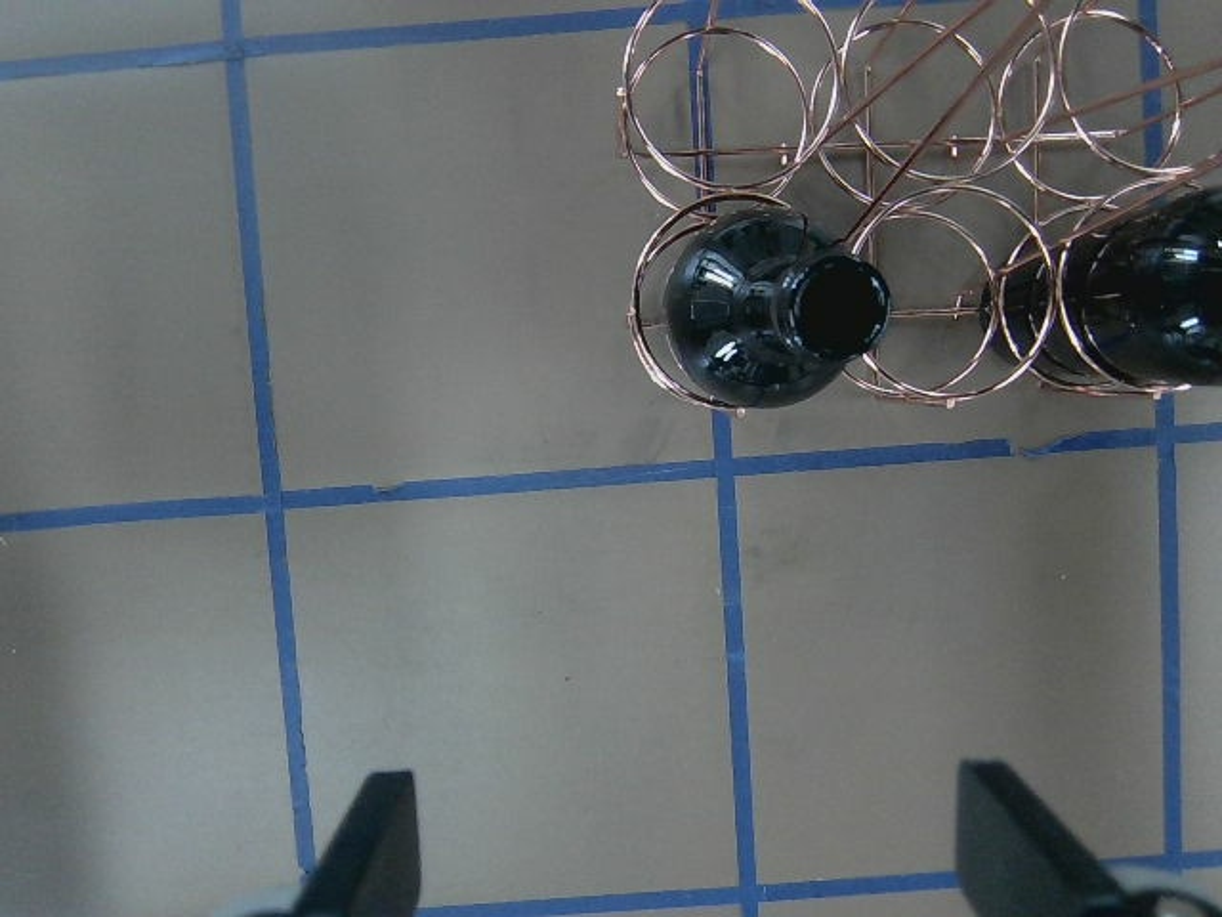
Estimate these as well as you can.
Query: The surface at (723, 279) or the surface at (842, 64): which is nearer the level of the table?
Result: The surface at (842, 64) is lower.
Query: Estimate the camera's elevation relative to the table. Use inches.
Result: The camera is at 18.7 inches.
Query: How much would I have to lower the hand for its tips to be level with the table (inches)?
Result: The tips are 12.6 inches up.
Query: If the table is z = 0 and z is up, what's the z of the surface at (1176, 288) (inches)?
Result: Its height is 6.3 inches.
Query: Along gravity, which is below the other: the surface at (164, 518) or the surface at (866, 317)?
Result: The surface at (164, 518) is lower.
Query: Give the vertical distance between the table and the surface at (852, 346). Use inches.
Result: Its height is 10.0 inches.
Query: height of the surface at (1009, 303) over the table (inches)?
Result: Its height is 2.0 inches.
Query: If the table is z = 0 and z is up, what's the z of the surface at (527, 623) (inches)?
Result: Its height is 0.0 inches.
